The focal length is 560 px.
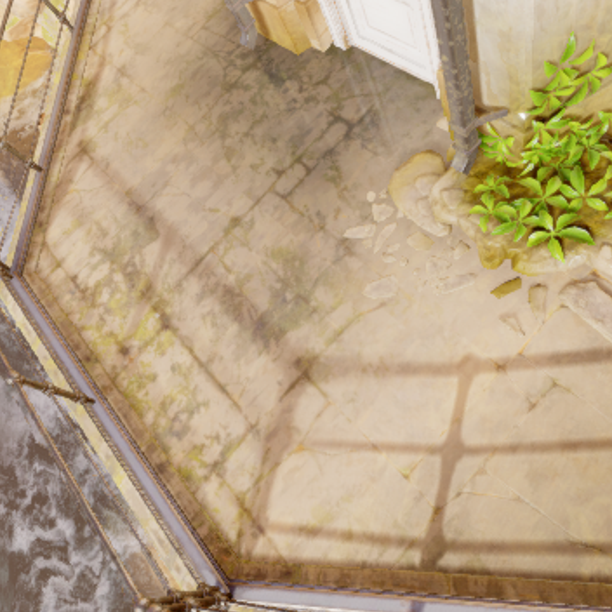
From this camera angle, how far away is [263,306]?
4752mm

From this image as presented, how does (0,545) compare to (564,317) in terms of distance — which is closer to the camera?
(564,317)

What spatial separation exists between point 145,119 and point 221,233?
6.50 feet

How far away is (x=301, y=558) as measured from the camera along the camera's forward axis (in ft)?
13.0

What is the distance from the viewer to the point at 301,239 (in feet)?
15.9

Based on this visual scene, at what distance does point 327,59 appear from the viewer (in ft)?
18.0

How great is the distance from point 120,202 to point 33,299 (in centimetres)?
132

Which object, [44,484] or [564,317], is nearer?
[564,317]

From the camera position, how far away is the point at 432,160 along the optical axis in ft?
15.2

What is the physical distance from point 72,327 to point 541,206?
14.1 ft

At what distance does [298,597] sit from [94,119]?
215 inches

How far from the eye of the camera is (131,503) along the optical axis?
4.51 meters

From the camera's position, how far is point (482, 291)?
4180 millimetres

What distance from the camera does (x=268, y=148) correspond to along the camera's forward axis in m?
5.33

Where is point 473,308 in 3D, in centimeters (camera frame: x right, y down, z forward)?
(123, 0, 416)

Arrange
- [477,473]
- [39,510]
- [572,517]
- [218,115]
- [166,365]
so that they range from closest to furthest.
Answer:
[572,517] < [477,473] < [166,365] < [218,115] < [39,510]

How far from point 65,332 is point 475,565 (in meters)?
4.02

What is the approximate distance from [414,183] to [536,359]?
169 centimetres

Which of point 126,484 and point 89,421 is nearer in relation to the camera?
point 126,484

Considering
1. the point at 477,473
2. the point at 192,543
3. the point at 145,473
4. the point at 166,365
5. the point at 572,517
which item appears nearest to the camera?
the point at 572,517

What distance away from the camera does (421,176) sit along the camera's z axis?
4.59 metres

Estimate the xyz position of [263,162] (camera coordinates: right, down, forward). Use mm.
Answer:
(-420, -1404, 5296)

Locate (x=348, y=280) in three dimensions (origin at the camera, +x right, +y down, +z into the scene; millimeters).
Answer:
(342, -222, 4572)
